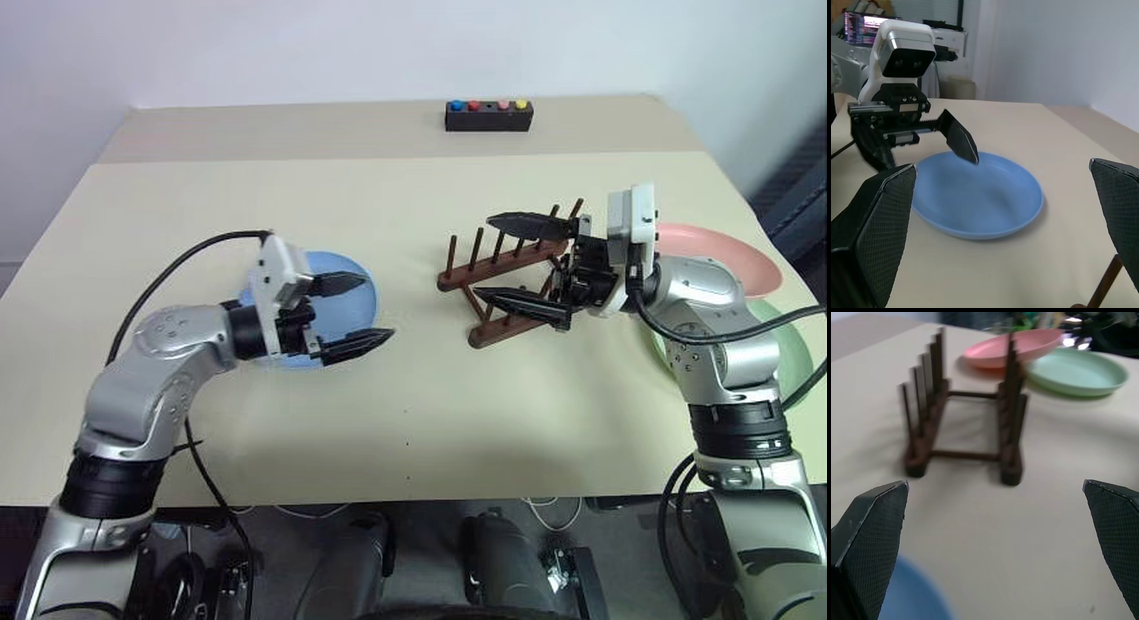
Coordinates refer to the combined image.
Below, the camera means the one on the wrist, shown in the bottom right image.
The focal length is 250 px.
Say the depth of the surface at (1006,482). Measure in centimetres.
27.0 centimetres

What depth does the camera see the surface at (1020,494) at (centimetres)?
26.1 centimetres

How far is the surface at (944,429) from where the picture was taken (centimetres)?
34.2 centimetres

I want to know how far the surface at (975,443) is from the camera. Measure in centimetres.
32.1 centimetres

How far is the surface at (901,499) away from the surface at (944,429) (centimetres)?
25.7 centimetres

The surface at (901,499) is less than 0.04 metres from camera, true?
No

